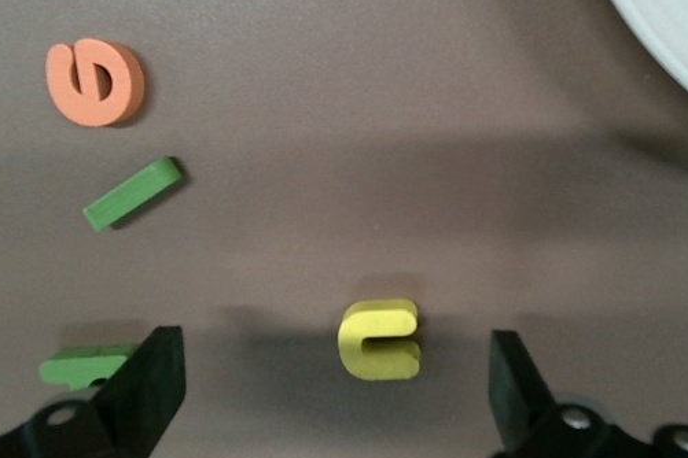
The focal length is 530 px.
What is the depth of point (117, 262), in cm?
17.0
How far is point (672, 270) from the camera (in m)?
0.154
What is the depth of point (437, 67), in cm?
15.0
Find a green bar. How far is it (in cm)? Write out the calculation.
Location: (155, 177)
Opposite edges: (89, 220), (175, 165)
Size in the image = sqrt((175 - 89)**2 + (220 - 165)**2) = 102 px
Actual size ~ 3.2 cm
Distance from the camera = focal length * actual size / size in the image = 530 * 3.2 / 102 = 16.6 cm
